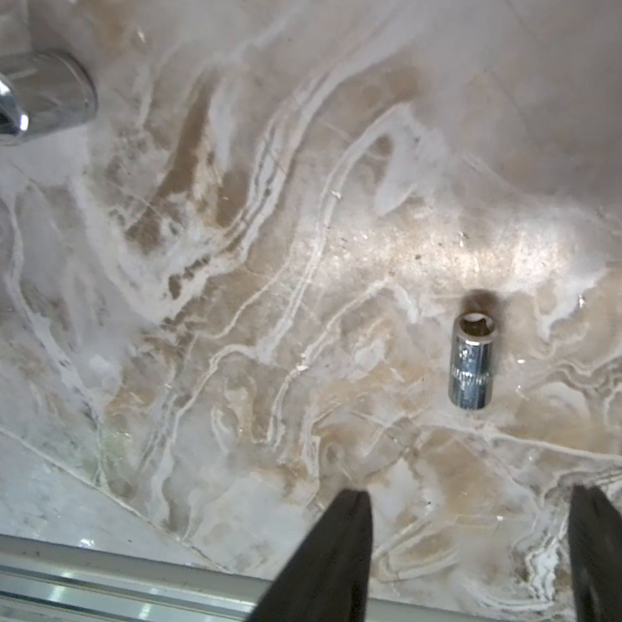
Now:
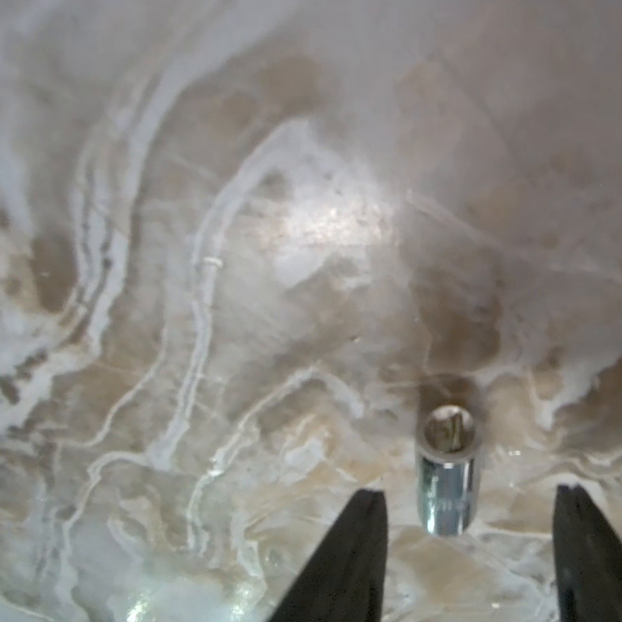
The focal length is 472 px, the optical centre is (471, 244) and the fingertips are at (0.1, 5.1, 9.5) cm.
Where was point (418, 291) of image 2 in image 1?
[464, 222]
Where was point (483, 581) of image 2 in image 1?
[491, 489]
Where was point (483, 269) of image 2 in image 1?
[507, 208]
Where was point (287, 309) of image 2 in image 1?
[376, 232]
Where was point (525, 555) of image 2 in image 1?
[526, 463]
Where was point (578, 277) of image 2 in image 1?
[568, 217]
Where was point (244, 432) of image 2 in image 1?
[330, 332]
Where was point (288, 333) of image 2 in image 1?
[374, 250]
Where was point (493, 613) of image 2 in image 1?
[497, 527]
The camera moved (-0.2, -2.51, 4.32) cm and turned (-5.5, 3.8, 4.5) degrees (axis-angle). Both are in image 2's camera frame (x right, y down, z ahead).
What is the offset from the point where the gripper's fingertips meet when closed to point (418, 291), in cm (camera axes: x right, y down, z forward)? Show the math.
Match in image 1: (464, 222)
Lens distortion: small
With the camera's turn undone = (464, 222) rotated by (5.5, -3.8, -4.5) degrees = (429, 178)
Parallax in y = 178 - 291 = -113 px
Pixels from centre = 178 - 244 = -66 px
Depth = (focal length × move down - pixels from centre × move ahead) / parallax = (472 × (-2.51) - (-66) × 4.32) / (-113) = (-1184.72 - (-285.12)) / (-113) = -899.6 / (-113) = 8.0 cm
Right of the camera = (x - centre x) × depth / focal length = (418 - 471) × 8.0 / 472 = -0.9 cm
Down from the camera = (y - centre y) × depth / focal length = (291 - 244) × 8.0 / 472 = 0.8 cm
From the fingertips = (right, down, depth) - fingertips = (-0.9, 0.8, 8.0) - (0.1, 5.1, 9.5) = (-1.0, -4.3, -1.5) cm
Between the fingers? no
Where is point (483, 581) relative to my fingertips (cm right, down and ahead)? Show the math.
Match in image 1: (491, 489)
Lens distortion: small
With the camera's turn undone = (491, 489) rotated by (5.5, -3.8, -4.5) degrees = (476, 433)
Parallax in y = 433 - 581 = -148 px
Pixels from centre = 433 - 244 = 189 px
Depth = (focal length × move down - pixels from centre × move ahead) / parallax = (472 × (-2.51) - 189 × 4.32) / (-148) = (-1184.72 - 816.48) / (-148) = -2001.2 / (-148) = 13.5 cm
Right of the camera ≈ 0.3 cm
Down from the camera ≈ 9.0 cm
From the fingertips = (right, down, depth) - fingertips = (0.3, 9.0, 13.5) - (0.1, 5.1, 9.5) = (0.2, 3.9, 4.0) cm
Between the fingers? no
